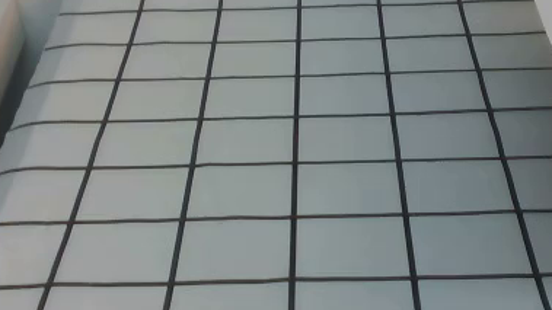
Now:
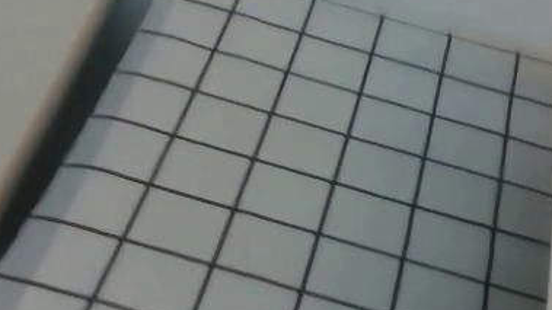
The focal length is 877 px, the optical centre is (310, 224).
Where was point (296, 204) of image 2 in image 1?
[261, 144]
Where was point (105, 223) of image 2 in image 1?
[47, 213]
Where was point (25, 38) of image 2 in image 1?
out of view
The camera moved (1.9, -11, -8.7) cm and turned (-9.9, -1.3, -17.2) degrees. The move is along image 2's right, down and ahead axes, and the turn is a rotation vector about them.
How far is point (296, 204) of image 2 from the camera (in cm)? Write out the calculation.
Same point in image 1: (261, 144)
Lens distortion: small
With the camera's turn undone = (261, 144) rotated by (9.9, 1.3, 17.2) degrees = (329, -19)
Parallax in y = -19 − 204 = -223 px
Pixels from centre = -19 − 224 = -243 px
Depth = (focal length × move down − pixels from centre × move ahead) / parallax = (877 × (-11) − (-243) × (-8.7)) / (-223) = (-9647 − 2114.1) / (-223) = -11761.1 / (-223) = 52.7 cm
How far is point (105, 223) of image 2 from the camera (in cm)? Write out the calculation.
Same point in image 1: (47, 213)
Lens distortion: small
With the camera's turn undone = (47, 213) rotated by (9.9, 1.3, 17.2) degrees = (100, -14)
Parallax in y = -14 − 223 = -237 px
Pixels from centre = -14 − 224 = -238 px
Depth = (focal length × move down − pixels from centre × move ahead) / parallax = (877 × (-11) − (-238) × (-8.7)) / (-237) = (-9647 − 2070.6) / (-237) = -11717.6 / (-237) = 49.4 cm
